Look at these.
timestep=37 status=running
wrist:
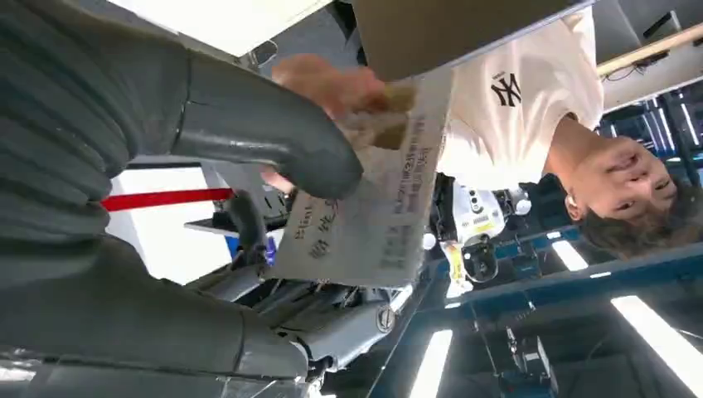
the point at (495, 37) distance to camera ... 160 mm.
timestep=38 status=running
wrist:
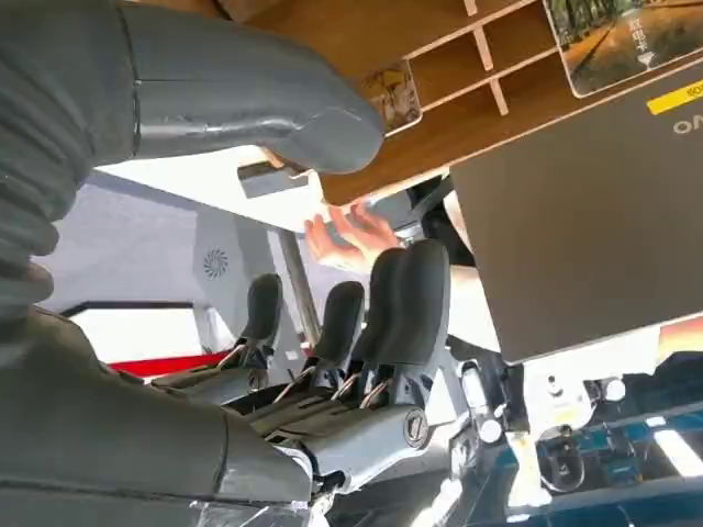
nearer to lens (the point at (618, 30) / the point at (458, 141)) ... The point at (618, 30).
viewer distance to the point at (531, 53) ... 181 mm.
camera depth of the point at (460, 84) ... 187 mm.
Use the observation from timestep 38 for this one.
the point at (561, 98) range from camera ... 195 mm.
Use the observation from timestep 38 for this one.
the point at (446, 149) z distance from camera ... 209 mm.
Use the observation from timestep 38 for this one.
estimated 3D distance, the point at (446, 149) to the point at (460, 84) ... 30 mm.
